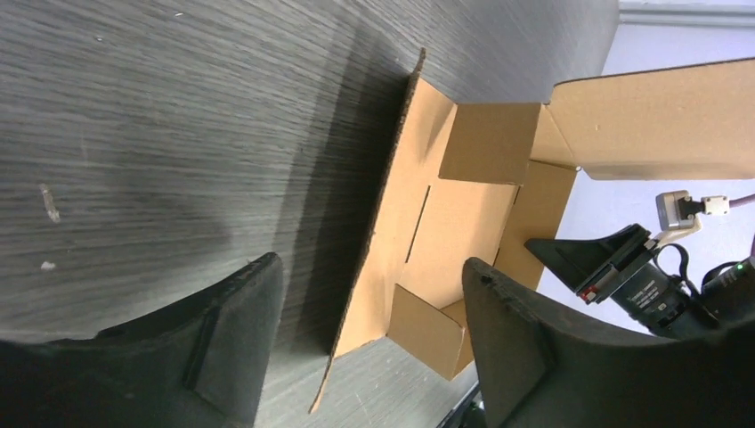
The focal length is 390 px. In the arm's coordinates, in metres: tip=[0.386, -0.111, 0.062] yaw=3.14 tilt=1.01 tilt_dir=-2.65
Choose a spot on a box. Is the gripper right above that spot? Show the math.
Box: pixel (653, 125)
Going straight down, the gripper lands at: (285, 228)
Gap right in the image ≈ 0.205 m
Gap up in the image ≈ 0.026 m
Image right, in the arm's axes = (cos(yaw), sin(yaw)) = (cos(3.14), sin(3.14)) = (-1.000, 0.002)
Image up, in the arm's axes = (-sin(yaw), cos(yaw)) = (-0.002, -1.000)
Move = gap right × image right + gap up × image up = 0.205 × (-1.000, 0.002) + 0.026 × (-0.002, -1.000) = (-0.205, -0.026) m
New position = tip + move = (0.386, -0.111) + (-0.205, -0.026) = (0.181, -0.137) m
Length of the move = √((-0.205)² + (-0.026)²) = 0.207 m
Lined up (within 0.02 m)? 0.207 ≥ 0.02, so no
